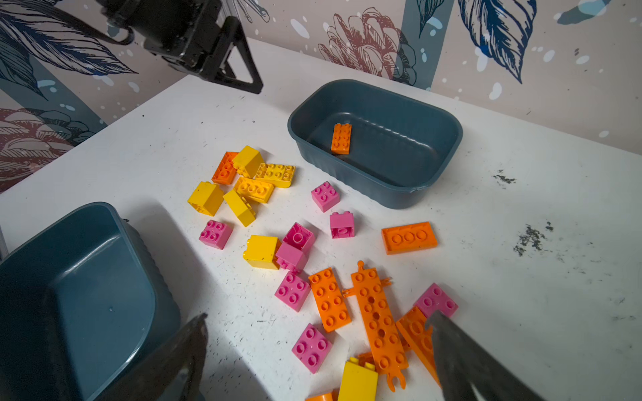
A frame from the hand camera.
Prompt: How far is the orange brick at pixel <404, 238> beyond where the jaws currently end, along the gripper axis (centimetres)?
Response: ~17.7 centimeters.

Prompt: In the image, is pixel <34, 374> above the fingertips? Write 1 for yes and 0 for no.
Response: 0.

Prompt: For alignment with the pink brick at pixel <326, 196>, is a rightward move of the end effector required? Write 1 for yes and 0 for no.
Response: 1

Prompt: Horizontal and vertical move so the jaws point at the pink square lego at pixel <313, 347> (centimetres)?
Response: Left 0.6 centimeters; down 15.3 centimeters.

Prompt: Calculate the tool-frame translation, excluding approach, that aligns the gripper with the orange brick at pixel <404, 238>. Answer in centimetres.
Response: Right 11.3 centimeters; down 9.2 centimeters.

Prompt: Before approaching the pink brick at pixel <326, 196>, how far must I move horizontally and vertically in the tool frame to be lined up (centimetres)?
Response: Right 1.3 centimeters; down 6.4 centimeters.

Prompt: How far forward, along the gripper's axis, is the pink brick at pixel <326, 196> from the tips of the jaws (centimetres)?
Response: ~23.7 centimeters.

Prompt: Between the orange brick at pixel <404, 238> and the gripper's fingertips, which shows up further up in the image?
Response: The orange brick at pixel <404, 238>.

